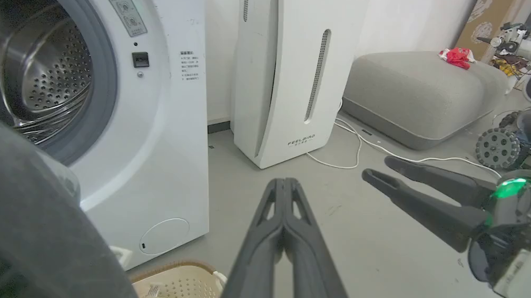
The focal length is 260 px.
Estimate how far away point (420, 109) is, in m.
1.18
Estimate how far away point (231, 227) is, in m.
0.76
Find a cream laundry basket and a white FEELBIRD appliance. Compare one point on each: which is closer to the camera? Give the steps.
Cream laundry basket: at (187, 280), depth ≈ 50.4 cm
White FEELBIRD appliance: at (302, 22), depth ≈ 69.1 cm
Comparison: 50.4 < 69.1
Closer to the camera: cream laundry basket
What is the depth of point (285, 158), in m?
1.03
